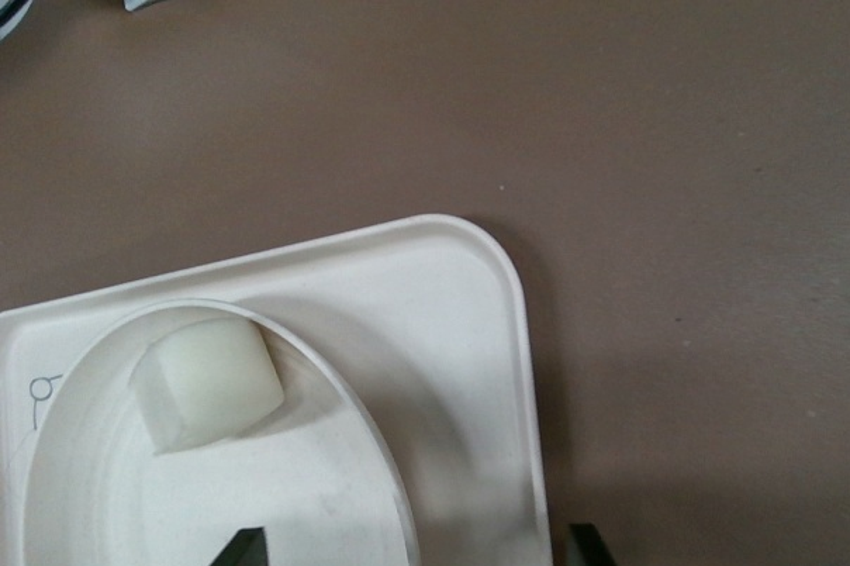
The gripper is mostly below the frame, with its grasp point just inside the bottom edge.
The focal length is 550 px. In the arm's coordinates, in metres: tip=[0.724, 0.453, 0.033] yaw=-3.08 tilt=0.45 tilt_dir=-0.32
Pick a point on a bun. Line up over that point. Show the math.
Bun: at (206, 382)
Spot straight below the gripper: (458, 512)
Error right in the picture: about -0.079 m
Error up in the picture: about 0.047 m
Picture right, in the arm's axes = (cos(yaw), sin(yaw)) = (cos(-3.08), sin(-3.08)) = (-0.998, -0.062)
Picture up, in the arm's axes = (-sin(yaw), cos(yaw)) = (0.062, -0.998)
Move = error right * picture right + error up * picture up = -0.079 * (-0.998, -0.062) + 0.047 * (0.062, -0.998) = (0.082, -0.042) m
New position = tip + move = (0.724, 0.453) + (0.082, -0.042) = (0.806, 0.411) m
Length of the move = sqrt(0.082^2 + (-0.042)^2) = 0.092 m
Lined up before the move (within 0.02 m)? 0.092 >= 0.02, so no
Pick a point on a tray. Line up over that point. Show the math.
Tray: at (466, 366)
Spot straight below the gripper: (458, 512)
Error right in the picture: about 0.004 m
Error up in the picture: about 0.051 m
Picture right, in the arm's axes = (cos(yaw), sin(yaw)) = (cos(-3.08), sin(-3.08)) = (-0.998, -0.062)
Picture up, in the arm's axes = (-sin(yaw), cos(yaw)) = (0.062, -0.998)
Move = error right * picture right + error up * picture up = 0.004 * (-0.998, -0.062) + 0.051 * (0.062, -0.998) = (-0.001, -0.051) m
New position = tip + move = (0.724, 0.453) + (-0.001, -0.051) = (0.723, 0.402) m
Length of the move = sqrt((-0.001)^2 + (-0.051)^2) = 0.051 m
Lined up before the move (within 0.02 m)? 0.051 >= 0.02, so no
